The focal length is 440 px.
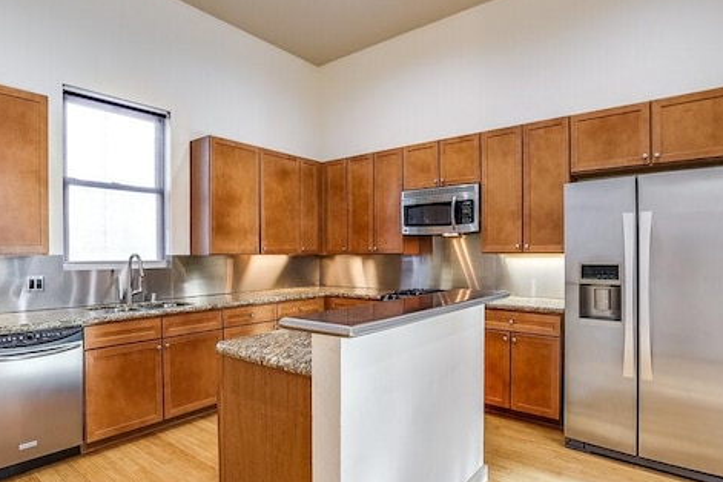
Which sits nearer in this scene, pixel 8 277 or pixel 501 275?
pixel 8 277

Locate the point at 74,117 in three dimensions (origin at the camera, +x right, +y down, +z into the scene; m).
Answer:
(-2.35, -1.01, 3.40)

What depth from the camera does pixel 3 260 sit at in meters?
2.86

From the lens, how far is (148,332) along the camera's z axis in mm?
3145

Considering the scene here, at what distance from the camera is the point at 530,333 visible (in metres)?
3.65

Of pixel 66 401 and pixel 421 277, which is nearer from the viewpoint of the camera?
pixel 66 401

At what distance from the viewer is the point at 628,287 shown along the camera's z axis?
3.07 meters

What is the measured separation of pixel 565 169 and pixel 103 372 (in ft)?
12.7

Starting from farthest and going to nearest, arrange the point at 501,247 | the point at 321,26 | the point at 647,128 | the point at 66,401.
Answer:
the point at 321,26 > the point at 501,247 > the point at 647,128 > the point at 66,401

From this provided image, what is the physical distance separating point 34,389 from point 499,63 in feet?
15.4

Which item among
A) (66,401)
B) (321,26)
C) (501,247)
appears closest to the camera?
(66,401)

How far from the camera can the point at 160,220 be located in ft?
13.1

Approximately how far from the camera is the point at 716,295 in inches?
112

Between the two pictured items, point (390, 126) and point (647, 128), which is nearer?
point (647, 128)

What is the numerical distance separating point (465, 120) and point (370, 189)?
1.19m

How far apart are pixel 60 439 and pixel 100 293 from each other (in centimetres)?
119

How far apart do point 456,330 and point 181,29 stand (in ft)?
12.6

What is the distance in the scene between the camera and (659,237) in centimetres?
300

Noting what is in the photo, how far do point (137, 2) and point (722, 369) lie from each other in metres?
5.11

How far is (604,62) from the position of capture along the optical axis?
400 cm

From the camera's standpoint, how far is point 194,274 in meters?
4.16

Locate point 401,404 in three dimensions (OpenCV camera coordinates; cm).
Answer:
(16, 70, 187)

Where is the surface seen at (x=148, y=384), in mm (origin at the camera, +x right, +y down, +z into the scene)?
(-1625, 1090, 3137)
